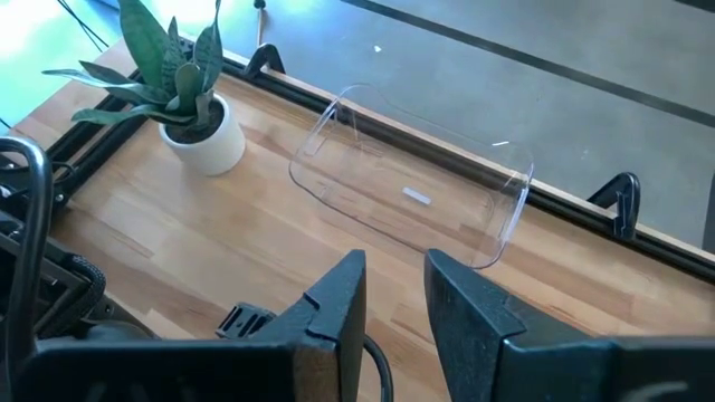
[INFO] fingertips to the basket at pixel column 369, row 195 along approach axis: 0.395m
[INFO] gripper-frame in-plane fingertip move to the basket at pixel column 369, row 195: 0.005m to the left and 0.118m down
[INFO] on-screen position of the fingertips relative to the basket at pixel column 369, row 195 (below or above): below
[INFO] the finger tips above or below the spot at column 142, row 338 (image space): above
